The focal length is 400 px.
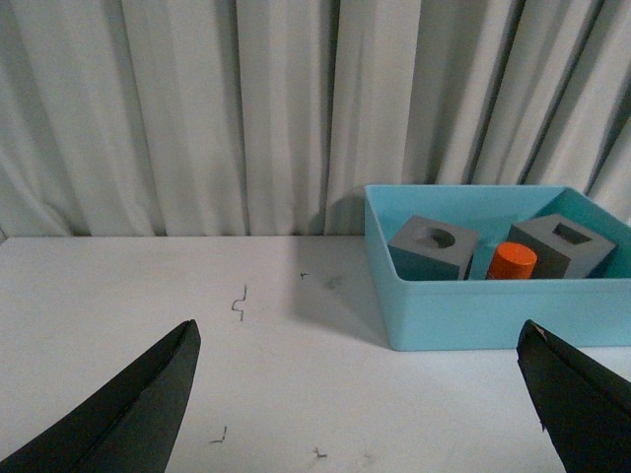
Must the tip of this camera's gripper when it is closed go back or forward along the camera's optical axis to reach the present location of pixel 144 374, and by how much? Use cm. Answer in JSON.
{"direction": "back", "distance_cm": 2.5}

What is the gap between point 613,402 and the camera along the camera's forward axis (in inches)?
2.81

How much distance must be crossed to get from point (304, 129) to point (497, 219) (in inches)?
12.88

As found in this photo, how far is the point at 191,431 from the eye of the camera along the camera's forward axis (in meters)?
0.357

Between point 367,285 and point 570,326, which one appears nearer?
point 570,326

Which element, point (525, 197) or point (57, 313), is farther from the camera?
point (525, 197)

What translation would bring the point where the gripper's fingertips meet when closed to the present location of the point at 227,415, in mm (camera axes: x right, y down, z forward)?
(-93, 143, 270)

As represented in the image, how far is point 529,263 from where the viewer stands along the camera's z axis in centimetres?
43.1

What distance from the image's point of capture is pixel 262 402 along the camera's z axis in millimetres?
384

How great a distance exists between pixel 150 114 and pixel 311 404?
1.343 ft

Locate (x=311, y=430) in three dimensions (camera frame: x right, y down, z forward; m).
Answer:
(-0.004, 0.173, 0.360)

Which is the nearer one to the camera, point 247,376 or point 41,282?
point 247,376

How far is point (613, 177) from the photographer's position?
60.6cm

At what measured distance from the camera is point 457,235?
19.23 inches

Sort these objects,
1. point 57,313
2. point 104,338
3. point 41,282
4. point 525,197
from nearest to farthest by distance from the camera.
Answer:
point 104,338, point 57,313, point 41,282, point 525,197

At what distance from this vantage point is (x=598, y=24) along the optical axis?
0.483 metres

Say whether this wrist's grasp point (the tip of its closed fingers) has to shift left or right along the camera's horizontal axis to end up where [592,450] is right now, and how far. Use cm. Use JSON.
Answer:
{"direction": "right", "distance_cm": 4.6}

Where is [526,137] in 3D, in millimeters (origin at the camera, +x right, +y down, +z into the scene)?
(304, -151, 561)

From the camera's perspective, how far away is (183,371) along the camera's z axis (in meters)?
0.091

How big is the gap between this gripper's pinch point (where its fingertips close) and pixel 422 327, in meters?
0.338

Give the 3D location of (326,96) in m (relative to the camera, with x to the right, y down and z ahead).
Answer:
(0.015, -0.193, 0.518)

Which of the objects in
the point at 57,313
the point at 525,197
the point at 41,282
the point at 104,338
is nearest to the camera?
the point at 104,338

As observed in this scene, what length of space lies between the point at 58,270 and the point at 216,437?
369mm

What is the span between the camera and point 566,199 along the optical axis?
582 mm

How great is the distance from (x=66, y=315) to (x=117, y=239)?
17.4cm

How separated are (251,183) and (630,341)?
517 mm

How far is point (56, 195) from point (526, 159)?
2.334 feet
